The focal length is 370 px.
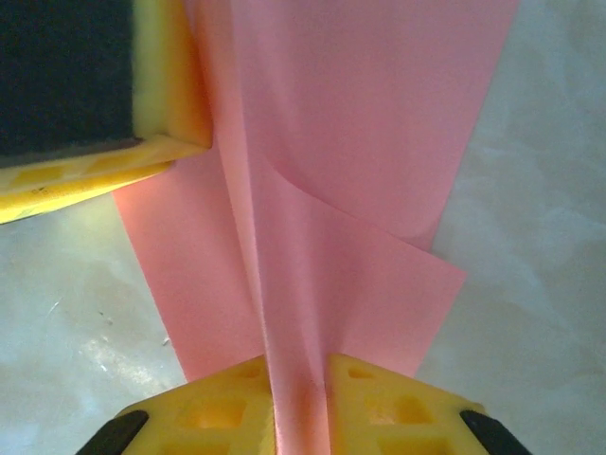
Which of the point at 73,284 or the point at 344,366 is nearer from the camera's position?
the point at 344,366

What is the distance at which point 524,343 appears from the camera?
0.311 feet

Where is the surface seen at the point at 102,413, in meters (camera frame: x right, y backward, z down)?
(-0.054, -0.100, 0.049)

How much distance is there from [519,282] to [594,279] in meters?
0.02

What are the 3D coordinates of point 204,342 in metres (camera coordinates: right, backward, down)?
(-0.026, -0.099, 0.030)

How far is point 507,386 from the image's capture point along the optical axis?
9.5 centimetres

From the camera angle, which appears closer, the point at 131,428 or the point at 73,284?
the point at 131,428

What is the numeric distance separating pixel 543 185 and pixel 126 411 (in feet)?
0.35

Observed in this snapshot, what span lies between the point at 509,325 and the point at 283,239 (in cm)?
6.2

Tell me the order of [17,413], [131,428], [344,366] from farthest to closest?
[17,413] > [344,366] > [131,428]

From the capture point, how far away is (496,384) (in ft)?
0.31

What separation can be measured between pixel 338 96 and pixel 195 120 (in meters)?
0.04

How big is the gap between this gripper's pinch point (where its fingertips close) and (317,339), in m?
0.008

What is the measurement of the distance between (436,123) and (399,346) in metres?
0.06

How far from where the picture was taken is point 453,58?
0.10m

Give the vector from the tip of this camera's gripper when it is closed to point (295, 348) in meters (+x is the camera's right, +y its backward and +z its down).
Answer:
(-0.002, -0.002, -0.005)

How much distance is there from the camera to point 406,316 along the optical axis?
0.313 ft

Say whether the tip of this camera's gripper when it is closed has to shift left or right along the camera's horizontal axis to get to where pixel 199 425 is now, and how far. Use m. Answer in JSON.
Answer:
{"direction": "left", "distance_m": 0.020}

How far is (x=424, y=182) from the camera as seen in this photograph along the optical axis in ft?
0.32

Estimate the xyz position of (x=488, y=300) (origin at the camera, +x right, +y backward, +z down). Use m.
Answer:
(0.048, -0.096, 0.018)

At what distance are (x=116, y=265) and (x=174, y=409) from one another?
0.05 metres

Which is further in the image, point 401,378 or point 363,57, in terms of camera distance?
point 363,57

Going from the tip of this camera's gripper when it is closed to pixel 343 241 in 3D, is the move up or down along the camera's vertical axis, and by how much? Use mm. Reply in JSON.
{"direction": "up", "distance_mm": 33}

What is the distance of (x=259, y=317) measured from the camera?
3.85 inches

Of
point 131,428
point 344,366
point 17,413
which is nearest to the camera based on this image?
point 131,428

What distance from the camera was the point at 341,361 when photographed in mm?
83

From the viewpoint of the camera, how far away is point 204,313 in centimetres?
9.9
